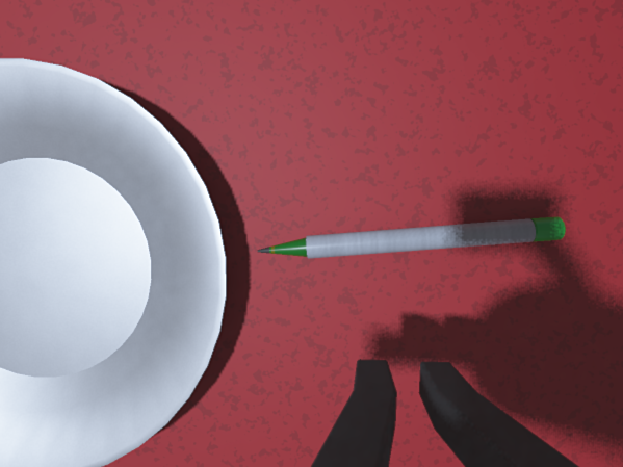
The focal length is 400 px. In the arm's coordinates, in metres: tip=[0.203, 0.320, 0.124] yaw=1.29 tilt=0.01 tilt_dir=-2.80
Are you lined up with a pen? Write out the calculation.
Pen: pixel (422, 238)
Spot straight below the gripper: (379, 312)
Offset right in the image ≈ 0.016 m
Offset up in the image ≈ 0.038 m
Image right, in the arm's axes = (cos(yaw), sin(yaw)) = (cos(1.29), sin(1.29)) = (0.277, 0.961)
Image up, in the arm's axes = (-sin(yaw), cos(yaw)) = (-0.961, 0.277)
Move = offset right × image right + offset up × image up = 0.016 × (0.277, 0.961) + 0.038 × (-0.961, 0.277) = (-0.032, 0.026) m
New position = tip + move = (0.203, 0.320) + (-0.032, 0.026) = (0.171, 0.346) m
Distance to move = √((-0.032)² + 0.026²) = 0.041 m
Lined up (within 0.02 m)? 0.041 ≥ 0.02, so no
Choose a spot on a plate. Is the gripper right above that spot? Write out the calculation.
Plate: pixel (97, 270)
Spot straight below the gripper: (379, 312)
Offset right in the image ≈ -0.133 m
Offset up in the image ≈ 0.016 m
Image right, in the arm's axes = (cos(yaw), sin(yaw)) = (cos(1.29), sin(1.29)) = (0.277, 0.961)
Image up, in the arm's axes = (-sin(yaw), cos(yaw)) = (-0.961, 0.277)
Move = offset right × image right + offset up × image up = -0.133 × (0.277, 0.961) + 0.016 × (-0.961, 0.277) = (-0.052, -0.123) m
New position = tip + move = (0.203, 0.320) + (-0.052, -0.123) = (0.151, 0.197) m
Distance to move = √((-0.052)² + (-0.123)²) = 0.134 m
Lined up (within 0.02 m)? 0.134 ≥ 0.02, so no
